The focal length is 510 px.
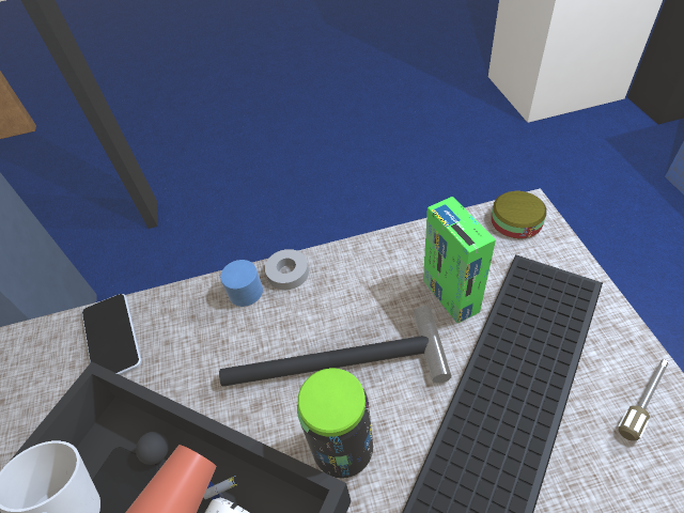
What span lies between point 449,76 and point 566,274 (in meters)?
2.231

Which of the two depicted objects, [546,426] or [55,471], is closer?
[55,471]

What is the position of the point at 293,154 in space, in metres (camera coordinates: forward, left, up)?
(2.457, 0.235, 0.492)

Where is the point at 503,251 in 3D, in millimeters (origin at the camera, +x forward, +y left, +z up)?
(836, -263, 8)

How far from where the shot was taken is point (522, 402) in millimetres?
657

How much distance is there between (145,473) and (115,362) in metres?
0.184

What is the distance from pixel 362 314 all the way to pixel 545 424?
289 mm

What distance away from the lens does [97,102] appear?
71.31 inches

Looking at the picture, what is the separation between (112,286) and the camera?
202.7cm

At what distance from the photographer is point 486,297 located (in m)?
0.782

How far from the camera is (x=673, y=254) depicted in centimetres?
189.1

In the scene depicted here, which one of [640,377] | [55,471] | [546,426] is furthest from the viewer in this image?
[640,377]

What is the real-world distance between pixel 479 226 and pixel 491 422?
0.813 ft

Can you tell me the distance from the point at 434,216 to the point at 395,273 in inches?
6.83

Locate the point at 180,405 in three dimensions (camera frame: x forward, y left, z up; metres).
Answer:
(0.631, 0.201, -0.185)

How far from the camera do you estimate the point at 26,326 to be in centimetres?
82.3

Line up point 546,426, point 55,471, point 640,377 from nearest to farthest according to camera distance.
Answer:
point 55,471, point 546,426, point 640,377

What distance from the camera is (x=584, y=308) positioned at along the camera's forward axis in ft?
2.416

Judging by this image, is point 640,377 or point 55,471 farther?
point 640,377

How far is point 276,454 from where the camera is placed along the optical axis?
58.3 centimetres

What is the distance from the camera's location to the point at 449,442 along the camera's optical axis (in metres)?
0.632

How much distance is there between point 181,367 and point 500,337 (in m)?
0.465
